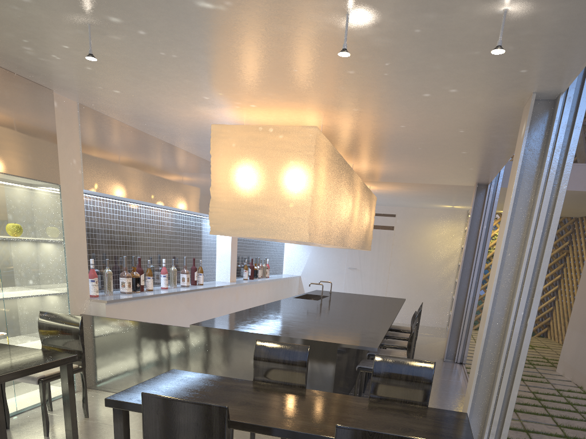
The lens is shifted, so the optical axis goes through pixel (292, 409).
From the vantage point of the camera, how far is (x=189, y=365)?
211cm

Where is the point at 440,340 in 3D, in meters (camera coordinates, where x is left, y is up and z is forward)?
(-1.39, 0.64, 4.43)

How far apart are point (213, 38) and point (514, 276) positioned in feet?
3.91

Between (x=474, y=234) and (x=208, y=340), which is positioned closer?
(x=208, y=340)

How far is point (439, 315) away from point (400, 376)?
13.4 feet

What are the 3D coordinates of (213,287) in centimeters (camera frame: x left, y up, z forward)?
(56, 85, 330)

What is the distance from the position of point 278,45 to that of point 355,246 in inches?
76.6

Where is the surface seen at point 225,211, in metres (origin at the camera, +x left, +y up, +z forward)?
(0.28, 0.83, 1.97)

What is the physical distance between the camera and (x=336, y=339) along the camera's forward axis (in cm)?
198

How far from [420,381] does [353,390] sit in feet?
3.63

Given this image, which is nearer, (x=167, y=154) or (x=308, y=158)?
(x=308, y=158)

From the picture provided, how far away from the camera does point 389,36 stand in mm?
1150

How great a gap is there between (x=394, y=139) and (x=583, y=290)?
6.25 feet

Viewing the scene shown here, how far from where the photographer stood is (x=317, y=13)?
1068 mm

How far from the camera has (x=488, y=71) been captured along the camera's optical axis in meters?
1.31

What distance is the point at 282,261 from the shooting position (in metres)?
5.50

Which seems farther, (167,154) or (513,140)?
(167,154)

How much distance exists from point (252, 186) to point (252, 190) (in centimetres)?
1

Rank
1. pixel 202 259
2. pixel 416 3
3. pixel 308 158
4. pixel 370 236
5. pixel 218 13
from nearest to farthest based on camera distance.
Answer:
pixel 416 3 → pixel 218 13 → pixel 308 158 → pixel 202 259 → pixel 370 236

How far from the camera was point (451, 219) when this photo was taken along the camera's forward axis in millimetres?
4961

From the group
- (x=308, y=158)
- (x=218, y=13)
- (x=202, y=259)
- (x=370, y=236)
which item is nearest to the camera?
(x=218, y=13)

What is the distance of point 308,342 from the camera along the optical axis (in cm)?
193

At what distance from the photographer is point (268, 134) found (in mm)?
1846
